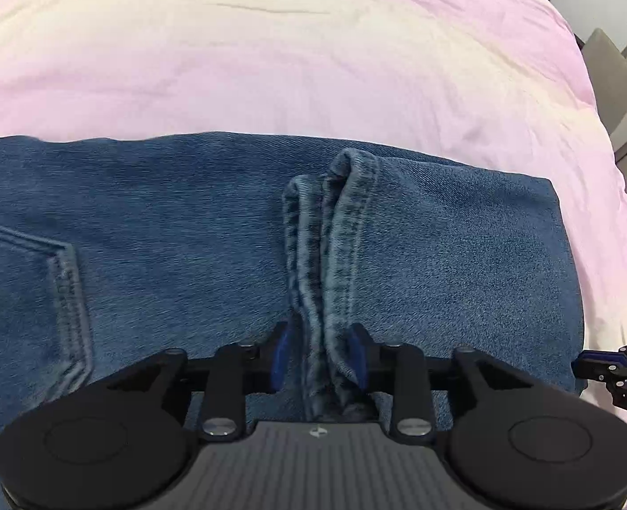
- Straight-line distance, the pink bed sheet seen at 271,65 to the surface at 276,300?
- 19.4 cm
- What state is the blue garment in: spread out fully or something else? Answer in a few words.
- Partly folded over on itself
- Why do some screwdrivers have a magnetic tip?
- The magnet holds a steel screw on the tip so it doesn't drop while being put in place.
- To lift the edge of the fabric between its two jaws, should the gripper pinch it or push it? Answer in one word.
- Pinch
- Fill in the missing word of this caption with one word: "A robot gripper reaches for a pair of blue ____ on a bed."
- Jeans
